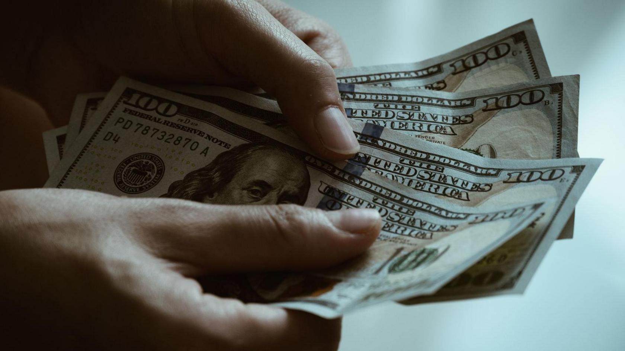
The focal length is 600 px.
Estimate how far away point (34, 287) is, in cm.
13.9
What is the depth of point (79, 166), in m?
0.191
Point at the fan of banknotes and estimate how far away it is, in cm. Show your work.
Pixel: (411, 166)
Edge pixels: (47, 155), (591, 173)
Size in pixels = sqrt((591 - 47)^2 + (173 - 155)^2) = 544 px
Real size: about 16.5 cm
Distance = focal length * real size / size in pixels = 600 * 16.5 / 544 = 18.2 cm
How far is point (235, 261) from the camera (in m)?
0.143
